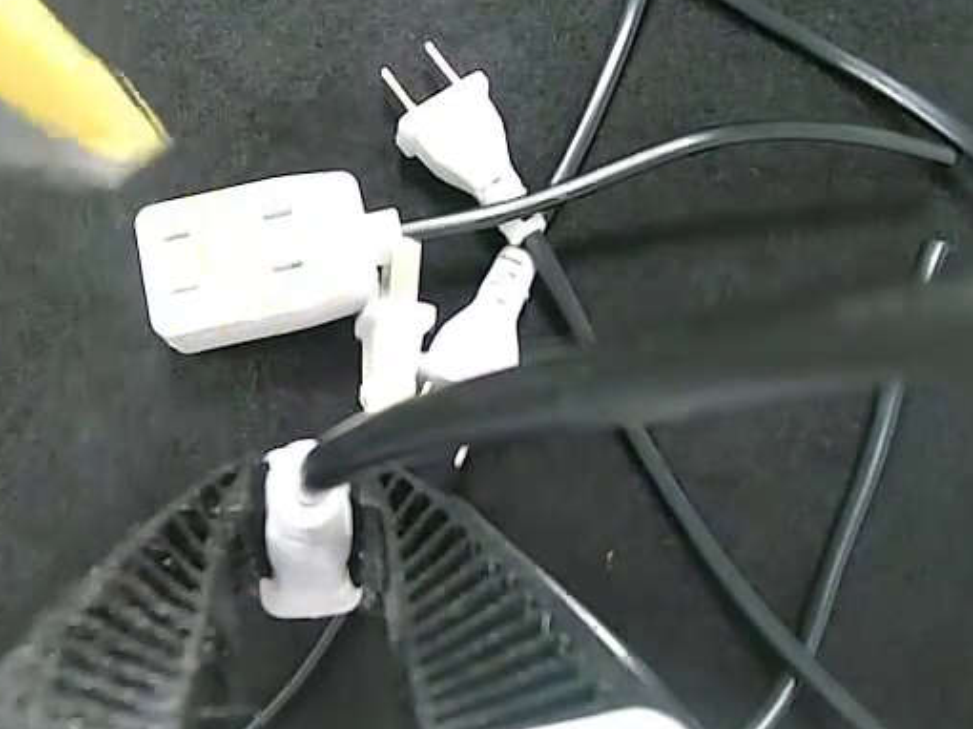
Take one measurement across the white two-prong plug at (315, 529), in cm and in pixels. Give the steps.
Real size: about 1.2 cm
Endpoints: (264, 529), (353, 529)
Size in the image = 353 - 264 = 89 px
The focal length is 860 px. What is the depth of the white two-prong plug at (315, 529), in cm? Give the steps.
Depth = focal length * real size / size in the image = 860 * 1.2 / 89 = 11.6 cm
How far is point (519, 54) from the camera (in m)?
0.214
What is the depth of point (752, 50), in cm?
21.3
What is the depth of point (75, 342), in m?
0.200
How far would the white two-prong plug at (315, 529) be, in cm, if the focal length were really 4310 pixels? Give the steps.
Depth = focal length * real size / size in the image = 4310 * 1.2 / 89 = 58.1 cm
